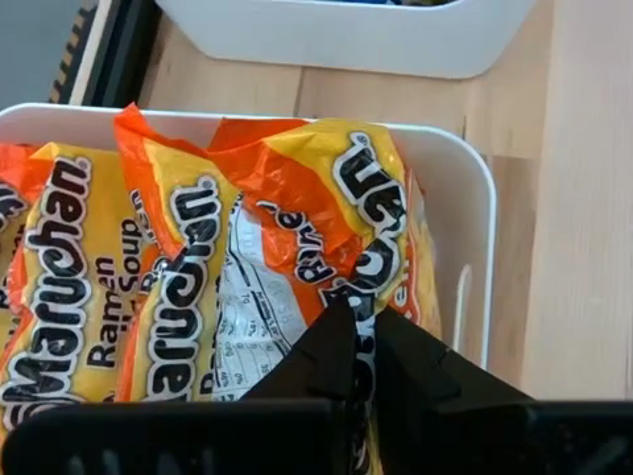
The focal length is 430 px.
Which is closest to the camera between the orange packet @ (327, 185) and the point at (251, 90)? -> the orange packet @ (327, 185)
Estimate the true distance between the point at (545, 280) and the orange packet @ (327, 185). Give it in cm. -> 14.3 cm
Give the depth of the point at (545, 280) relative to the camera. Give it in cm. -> 20.2 cm
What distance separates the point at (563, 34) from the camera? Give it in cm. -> 22.7 cm
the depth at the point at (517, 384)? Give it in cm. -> 19.5 cm
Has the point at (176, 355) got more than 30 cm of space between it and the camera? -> no
